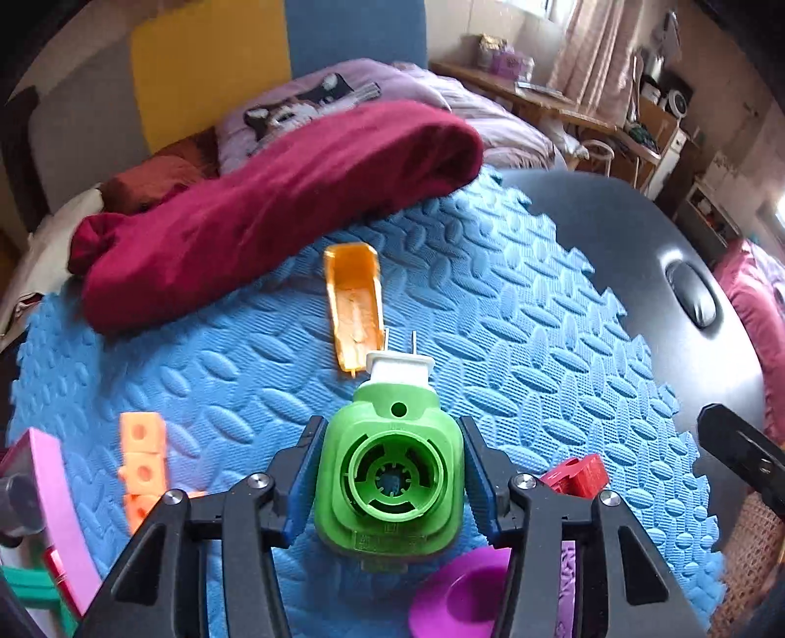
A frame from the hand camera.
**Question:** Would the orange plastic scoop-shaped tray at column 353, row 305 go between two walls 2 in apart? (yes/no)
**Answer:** yes

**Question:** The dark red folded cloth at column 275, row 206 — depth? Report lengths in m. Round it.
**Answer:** 0.16 m from the camera.

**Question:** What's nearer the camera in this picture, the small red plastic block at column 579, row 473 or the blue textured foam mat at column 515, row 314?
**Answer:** The small red plastic block is closest.

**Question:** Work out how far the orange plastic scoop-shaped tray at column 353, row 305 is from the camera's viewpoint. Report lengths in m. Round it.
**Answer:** 0.16 m.

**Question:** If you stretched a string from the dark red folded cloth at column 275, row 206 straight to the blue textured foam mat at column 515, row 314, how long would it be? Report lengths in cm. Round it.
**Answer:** Somewhere around 16 cm.

